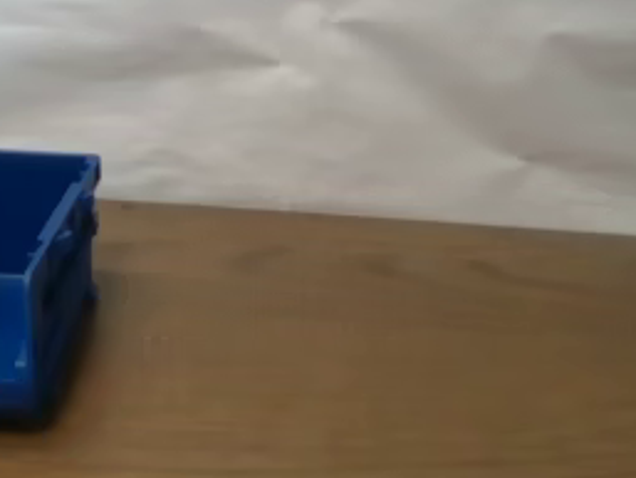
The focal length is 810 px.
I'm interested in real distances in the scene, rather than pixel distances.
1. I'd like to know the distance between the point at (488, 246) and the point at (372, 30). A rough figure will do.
The distance is about 17 cm.
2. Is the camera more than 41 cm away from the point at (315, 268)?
Yep
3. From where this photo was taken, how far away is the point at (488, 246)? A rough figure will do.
That's 57 cm.
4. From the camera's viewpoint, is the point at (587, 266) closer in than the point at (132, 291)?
Nope
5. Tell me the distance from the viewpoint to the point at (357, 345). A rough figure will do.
It's 44 cm away.
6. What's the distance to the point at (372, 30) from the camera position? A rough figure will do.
Approximately 55 cm.
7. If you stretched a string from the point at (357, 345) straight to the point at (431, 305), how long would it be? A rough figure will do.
The distance is about 7 cm.
